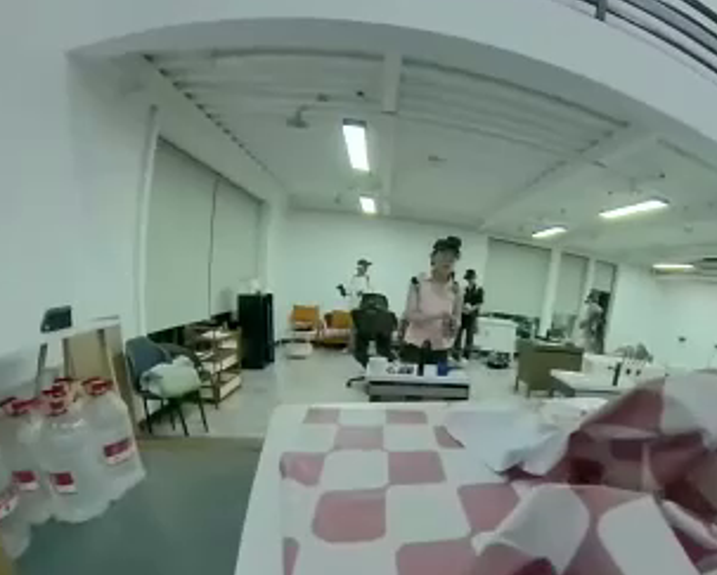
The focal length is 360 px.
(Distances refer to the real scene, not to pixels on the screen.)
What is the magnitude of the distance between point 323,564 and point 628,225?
5.614m

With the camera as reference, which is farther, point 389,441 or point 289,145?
point 289,145

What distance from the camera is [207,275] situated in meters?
4.878

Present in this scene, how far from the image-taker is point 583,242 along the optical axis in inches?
184.50

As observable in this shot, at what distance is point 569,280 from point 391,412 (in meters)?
5.228

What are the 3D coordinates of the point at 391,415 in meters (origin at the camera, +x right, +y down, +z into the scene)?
(0.045, 0.204, 0.565)

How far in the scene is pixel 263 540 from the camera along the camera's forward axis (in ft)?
0.849

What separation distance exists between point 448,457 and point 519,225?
5.423m

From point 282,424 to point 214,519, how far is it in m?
1.304

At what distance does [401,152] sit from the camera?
439.9 centimetres

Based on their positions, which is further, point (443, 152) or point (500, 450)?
point (443, 152)

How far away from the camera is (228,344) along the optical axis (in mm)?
4709

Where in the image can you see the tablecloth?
(701,495)

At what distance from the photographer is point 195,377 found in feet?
9.696

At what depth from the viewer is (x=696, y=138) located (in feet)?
6.062

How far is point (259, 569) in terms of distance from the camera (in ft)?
0.732

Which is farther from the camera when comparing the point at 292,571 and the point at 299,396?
the point at 299,396

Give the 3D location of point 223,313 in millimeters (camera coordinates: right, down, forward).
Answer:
(-1885, 296, 5361)
